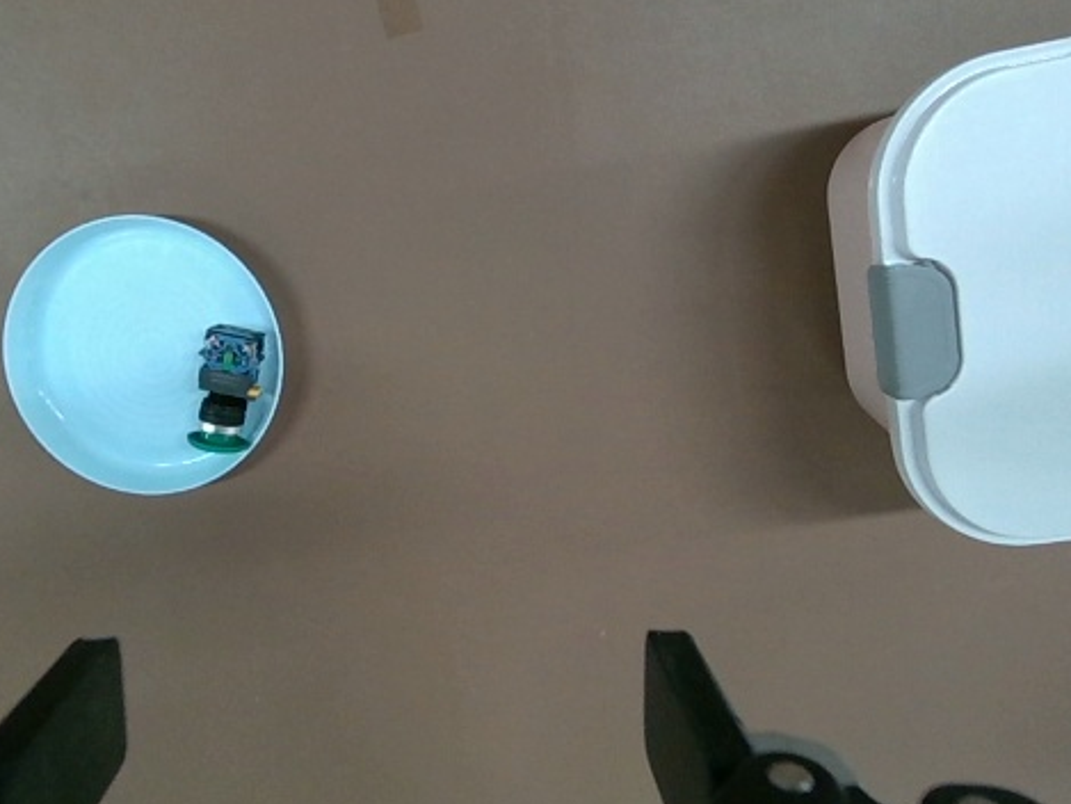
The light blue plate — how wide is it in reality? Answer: Around 7.3 inches
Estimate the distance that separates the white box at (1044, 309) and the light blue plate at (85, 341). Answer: Around 21.5 inches
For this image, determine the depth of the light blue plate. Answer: Around 23.1 inches
